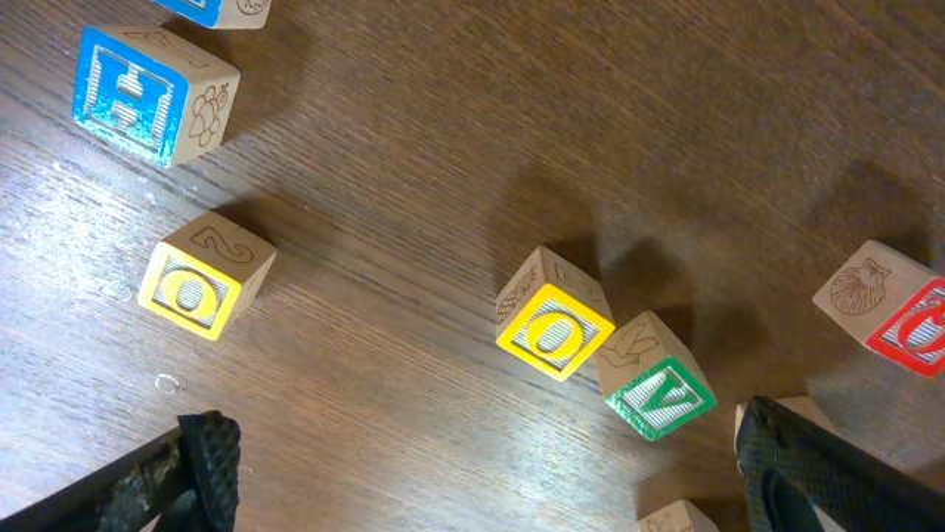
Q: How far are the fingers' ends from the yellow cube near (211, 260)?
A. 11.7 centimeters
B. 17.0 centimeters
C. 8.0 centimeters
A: A
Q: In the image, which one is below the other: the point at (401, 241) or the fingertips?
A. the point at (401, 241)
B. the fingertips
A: B
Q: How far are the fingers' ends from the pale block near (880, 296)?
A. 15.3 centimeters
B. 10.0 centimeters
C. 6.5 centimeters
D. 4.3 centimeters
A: A
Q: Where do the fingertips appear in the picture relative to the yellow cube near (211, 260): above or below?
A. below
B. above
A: A
